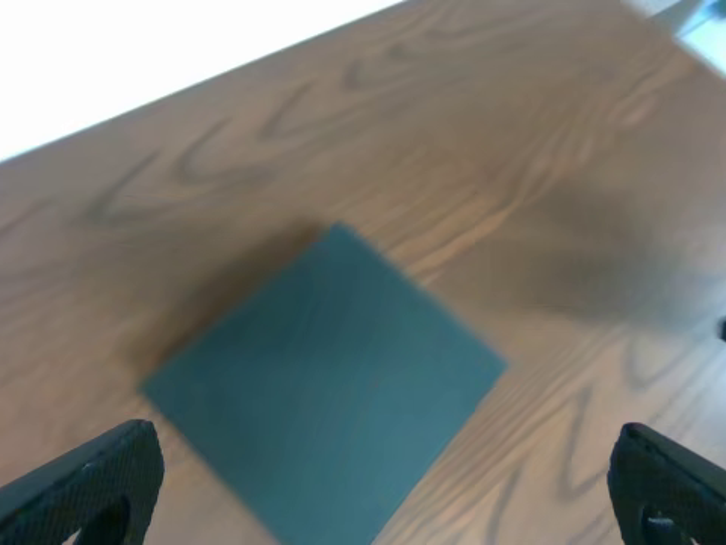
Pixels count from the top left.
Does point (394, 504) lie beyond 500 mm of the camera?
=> no
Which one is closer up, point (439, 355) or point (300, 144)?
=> Should be point (439, 355).
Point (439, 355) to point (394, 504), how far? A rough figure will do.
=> Estimated: 111 mm.
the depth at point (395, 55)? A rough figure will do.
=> That's 652 mm.
